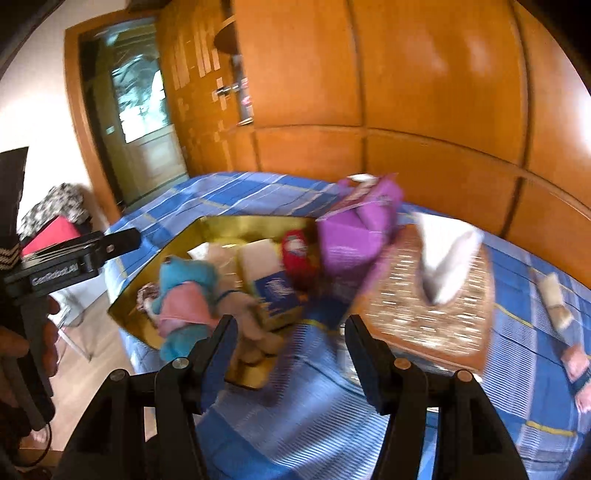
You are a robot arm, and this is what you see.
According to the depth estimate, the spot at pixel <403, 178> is 465 mm from the camera.
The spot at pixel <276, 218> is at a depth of 389 mm.
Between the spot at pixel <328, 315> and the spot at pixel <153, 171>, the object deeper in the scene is the spot at pixel <153, 171>.
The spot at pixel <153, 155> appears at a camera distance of 2785 mm.
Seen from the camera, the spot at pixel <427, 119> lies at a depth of 342 mm.
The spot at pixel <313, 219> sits 364 mm from the camera.
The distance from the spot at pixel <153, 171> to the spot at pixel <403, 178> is 3593 mm.
